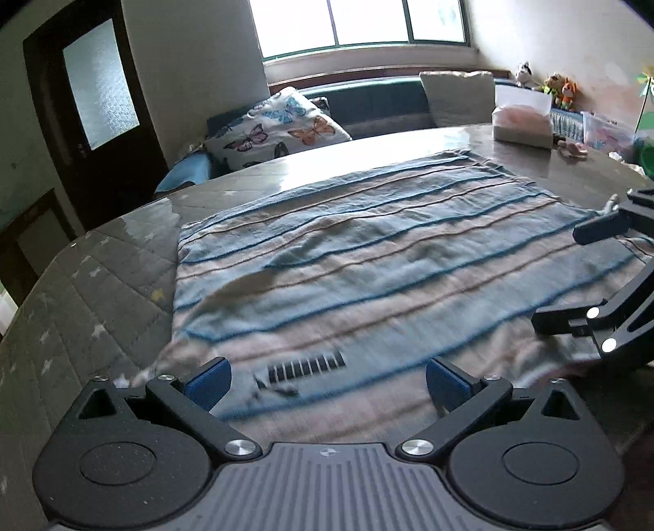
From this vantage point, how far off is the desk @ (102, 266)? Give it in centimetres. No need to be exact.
35 cm.
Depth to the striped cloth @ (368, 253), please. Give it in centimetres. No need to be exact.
25 cm.
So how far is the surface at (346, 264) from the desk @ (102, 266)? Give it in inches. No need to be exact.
14 in.
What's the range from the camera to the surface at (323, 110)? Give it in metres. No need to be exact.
1.55 m.
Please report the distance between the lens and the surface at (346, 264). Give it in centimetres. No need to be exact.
24 cm.
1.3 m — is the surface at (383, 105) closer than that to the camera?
No.
